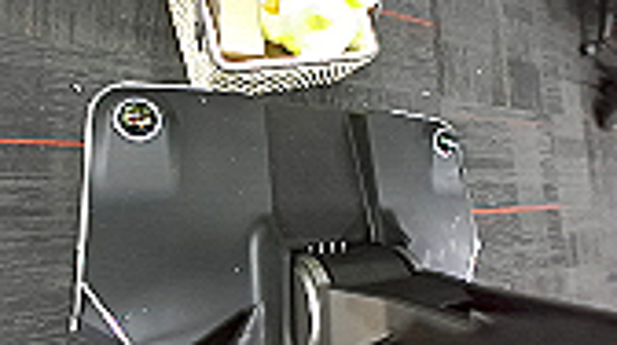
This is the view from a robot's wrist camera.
Is the surface at (563,200) in excess of 200 centimetres from the lens? Answer in JSON.
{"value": false}
What is the distance between the camera and the surface at (321,20)? Give it in centimeters. Roughly is fine. Answer in JSON.
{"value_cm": 58}
For this photo, is the surface at (398,203) or the surface at (200,266) closer to the camera? Answer in JSON.
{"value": "surface at (200,266)"}
Does the surface at (519,56) or the surface at (31,185) sit farther from the camera? Answer in JSON.
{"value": "surface at (519,56)"}
What's the distance from my viewpoint to the surface at (460,115)? Give it in centimeters. Roughly is fine. Answer in JSON.
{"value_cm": 107}
